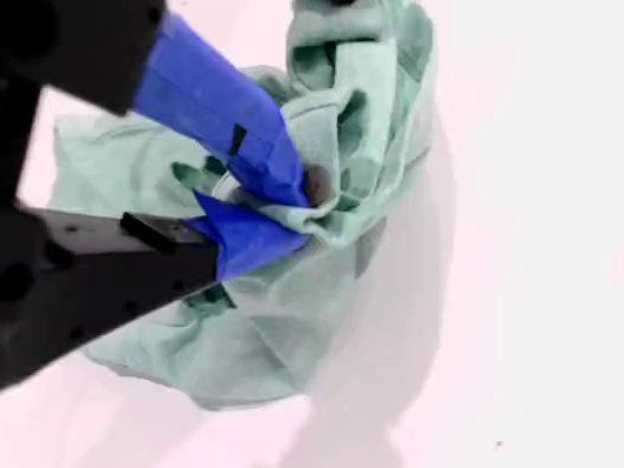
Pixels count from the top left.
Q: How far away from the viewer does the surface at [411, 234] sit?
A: 0.18m
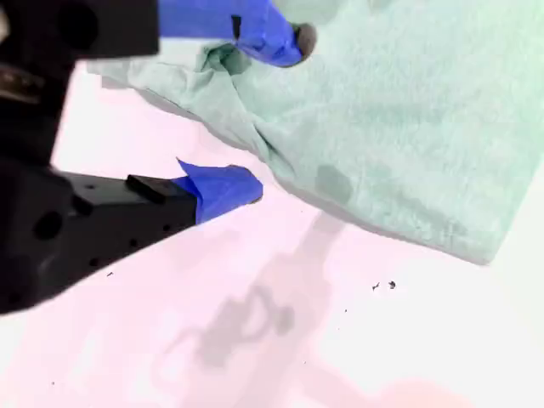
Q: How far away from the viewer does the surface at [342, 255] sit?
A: 0.16m
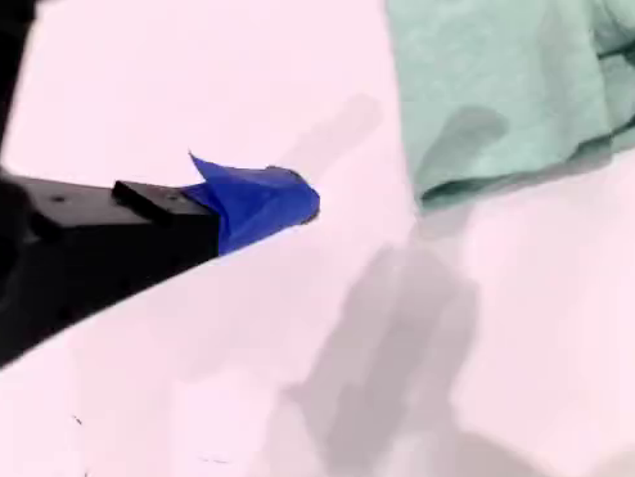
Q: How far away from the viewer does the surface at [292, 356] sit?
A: 0.18m
